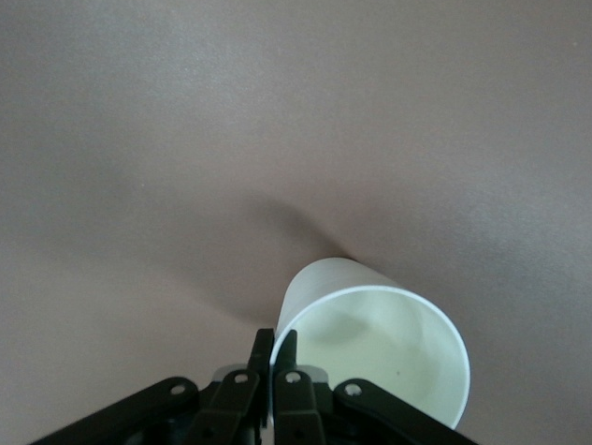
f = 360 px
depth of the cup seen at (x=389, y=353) 18.3 cm
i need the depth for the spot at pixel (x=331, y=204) 20.6 cm
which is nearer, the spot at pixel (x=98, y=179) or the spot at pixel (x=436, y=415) the spot at pixel (x=436, y=415)
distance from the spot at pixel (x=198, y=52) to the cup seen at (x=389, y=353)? 18.6 cm
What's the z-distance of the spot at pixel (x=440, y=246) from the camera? 20.9 cm
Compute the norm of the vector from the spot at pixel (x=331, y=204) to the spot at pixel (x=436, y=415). 11.4 cm
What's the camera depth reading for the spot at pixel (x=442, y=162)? 19.9 cm
